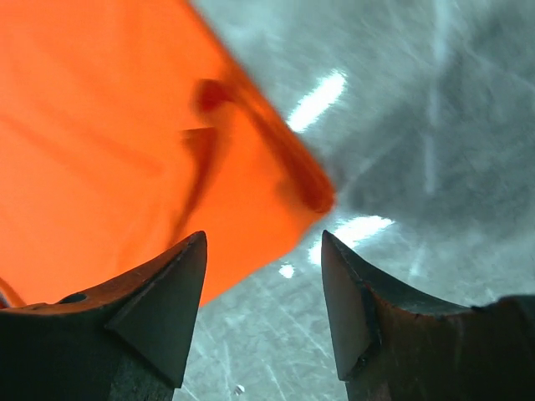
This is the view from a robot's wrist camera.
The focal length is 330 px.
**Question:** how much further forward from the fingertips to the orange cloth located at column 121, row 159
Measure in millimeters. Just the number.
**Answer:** 88

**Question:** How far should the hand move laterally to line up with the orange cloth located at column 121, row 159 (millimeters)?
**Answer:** left 104

